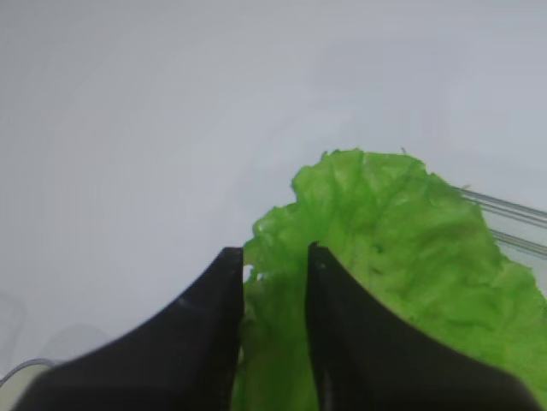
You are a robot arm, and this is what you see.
Is the lettuce leaf at (402, 248) out past 0.3 m from the camera?
no

From this vantage point, how far off is point (220, 316)?
about 0.082 m

Say which is nearer to the lens: point (527, 101) or point (397, 221).
point (397, 221)

Tell which is farther away: point (271, 328) or point (7, 248).
point (7, 248)

How far away does point (297, 73) sit from the point where this was shot?
about 0.304 m

